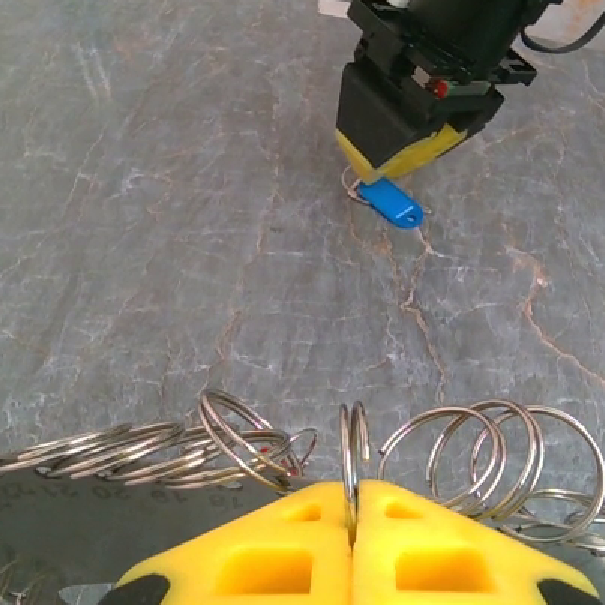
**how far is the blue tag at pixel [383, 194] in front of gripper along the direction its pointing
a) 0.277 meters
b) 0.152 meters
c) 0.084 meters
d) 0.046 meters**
a

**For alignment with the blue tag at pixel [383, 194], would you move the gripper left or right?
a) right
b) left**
a

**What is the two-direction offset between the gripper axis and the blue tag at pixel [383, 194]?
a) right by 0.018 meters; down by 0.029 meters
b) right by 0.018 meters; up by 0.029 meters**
a

